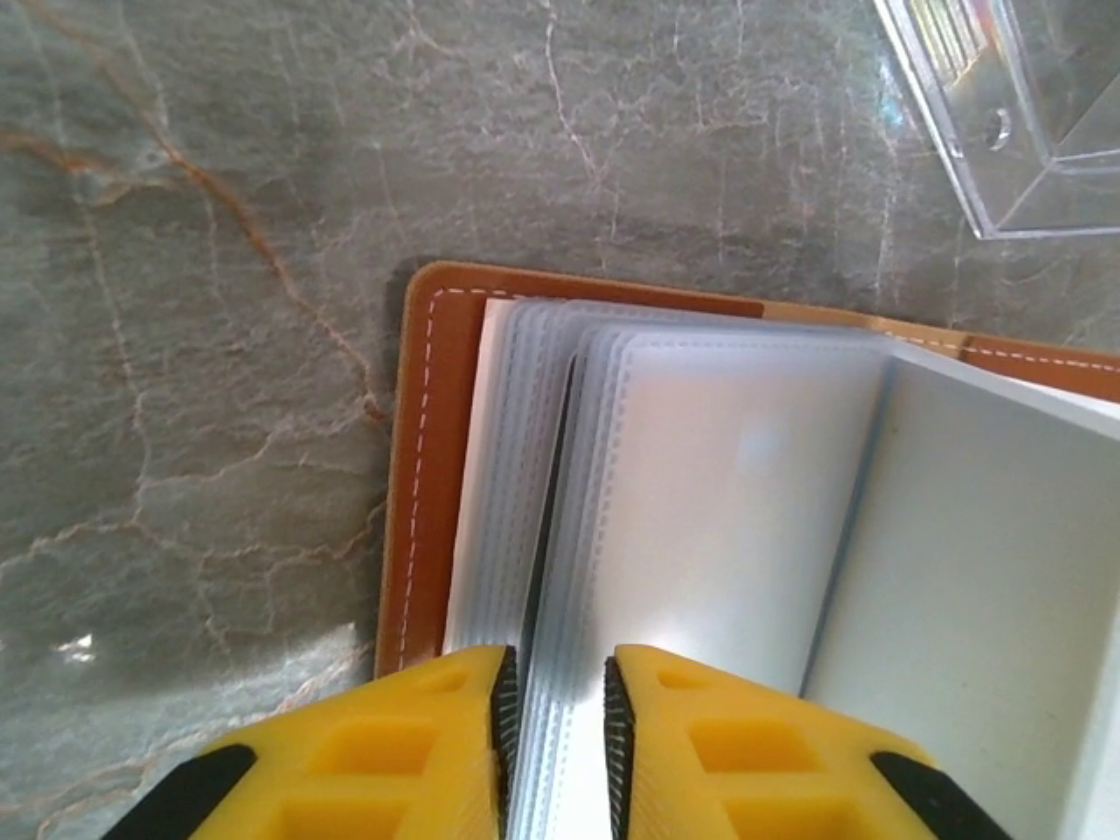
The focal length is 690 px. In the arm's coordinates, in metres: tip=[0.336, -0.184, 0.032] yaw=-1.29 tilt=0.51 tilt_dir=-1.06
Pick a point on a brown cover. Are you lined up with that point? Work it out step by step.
Brown cover: at (424, 473)
Where the gripper would land: (560, 676)
Offset right in the image ≈ -0.011 m
Offset up in the image ≈ 0.026 m
Image right, in the arm's axes = (cos(yaw), sin(yaw)) = (cos(-1.29), sin(-1.29)) = (0.277, -0.961)
Image up, in the arm's axes = (-sin(yaw), cos(yaw)) = (0.961, 0.277)
Move = offset right × image right + offset up × image up = -0.011 × (0.277, -0.961) + 0.026 × (0.961, 0.277) = (0.022, 0.018) m
Goal = tip + move = (0.336, -0.184) + (0.022, 0.018) = (0.358, -0.166) m
Length of the move = √(0.022² + 0.018²) = 0.028 m
Lined up (within 0.02 m)? 0.028 ≥ 0.02, so no
